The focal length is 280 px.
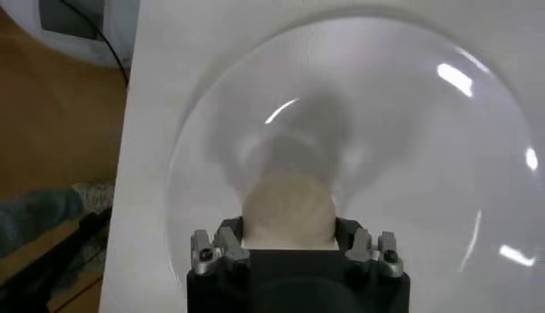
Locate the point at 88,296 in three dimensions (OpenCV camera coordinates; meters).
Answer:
(-0.587, 0.436, 0.869)

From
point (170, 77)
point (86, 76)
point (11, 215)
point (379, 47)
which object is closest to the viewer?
point (379, 47)

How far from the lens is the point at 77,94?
98.6 centimetres

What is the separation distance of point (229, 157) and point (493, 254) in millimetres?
256

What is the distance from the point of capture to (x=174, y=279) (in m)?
0.26

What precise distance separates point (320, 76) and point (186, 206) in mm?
158

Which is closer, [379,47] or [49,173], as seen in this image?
[379,47]

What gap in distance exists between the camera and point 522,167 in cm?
23.3

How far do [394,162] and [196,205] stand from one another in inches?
7.03

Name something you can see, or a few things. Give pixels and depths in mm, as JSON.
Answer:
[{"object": "plate", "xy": [409, 128], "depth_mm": 241}]

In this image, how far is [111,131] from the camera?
1.00 m

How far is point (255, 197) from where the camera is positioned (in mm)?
231

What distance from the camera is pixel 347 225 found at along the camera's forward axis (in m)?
0.21

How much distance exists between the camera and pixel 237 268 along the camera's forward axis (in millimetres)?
147

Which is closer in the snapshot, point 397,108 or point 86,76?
point 397,108

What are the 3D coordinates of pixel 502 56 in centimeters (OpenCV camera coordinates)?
(19.7, -8.8, 24.0)

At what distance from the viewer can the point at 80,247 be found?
554 millimetres

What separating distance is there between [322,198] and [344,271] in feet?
0.28
